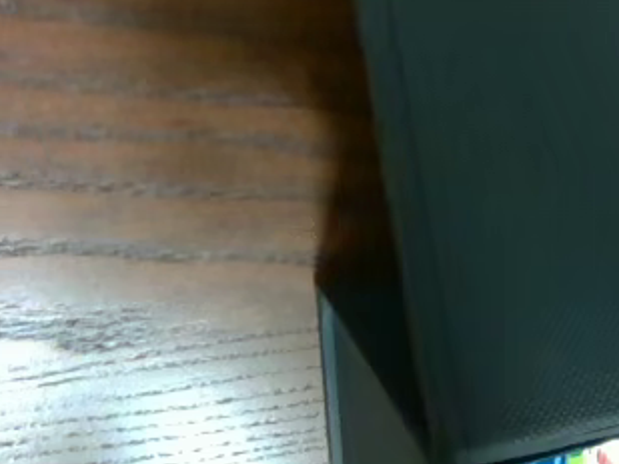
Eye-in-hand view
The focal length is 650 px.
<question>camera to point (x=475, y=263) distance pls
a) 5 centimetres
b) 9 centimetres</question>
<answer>b</answer>
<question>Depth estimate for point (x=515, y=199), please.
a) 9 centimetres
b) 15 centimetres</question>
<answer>a</answer>
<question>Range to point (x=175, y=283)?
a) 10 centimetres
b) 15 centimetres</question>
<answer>b</answer>
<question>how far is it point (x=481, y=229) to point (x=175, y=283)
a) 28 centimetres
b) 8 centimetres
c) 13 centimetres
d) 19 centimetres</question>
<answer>b</answer>
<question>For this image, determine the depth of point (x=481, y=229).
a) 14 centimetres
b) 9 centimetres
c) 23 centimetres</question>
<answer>b</answer>
